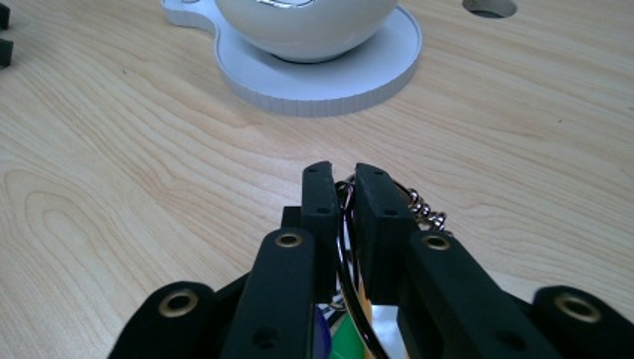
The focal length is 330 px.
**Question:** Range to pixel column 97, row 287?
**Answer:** About 165 millimeters.

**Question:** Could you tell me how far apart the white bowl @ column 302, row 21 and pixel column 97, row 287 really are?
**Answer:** About 182 millimeters.

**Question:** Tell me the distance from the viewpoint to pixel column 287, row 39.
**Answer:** About 203 millimeters.

